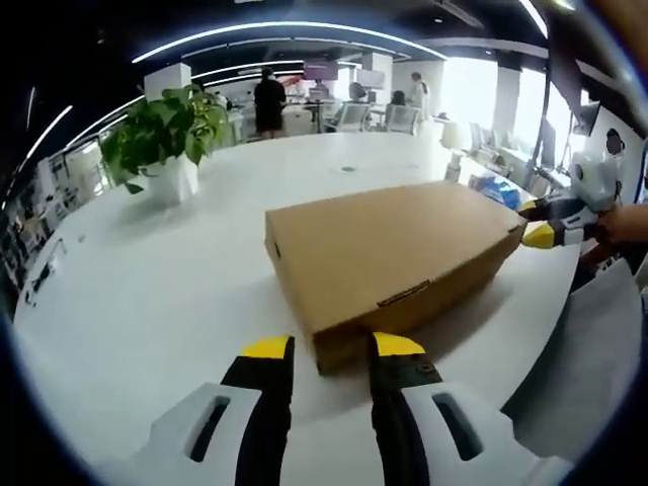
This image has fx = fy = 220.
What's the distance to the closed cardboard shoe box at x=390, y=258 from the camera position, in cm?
I'd say 14 centimetres.
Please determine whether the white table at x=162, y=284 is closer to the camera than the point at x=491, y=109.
Yes
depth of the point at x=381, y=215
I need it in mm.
192 millimetres or so.
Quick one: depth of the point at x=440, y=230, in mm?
The depth is 174 millimetres.
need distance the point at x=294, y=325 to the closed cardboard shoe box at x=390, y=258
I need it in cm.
Looks like 13 centimetres.
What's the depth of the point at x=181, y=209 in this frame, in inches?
The point at x=181, y=209 sits about 17 inches away.
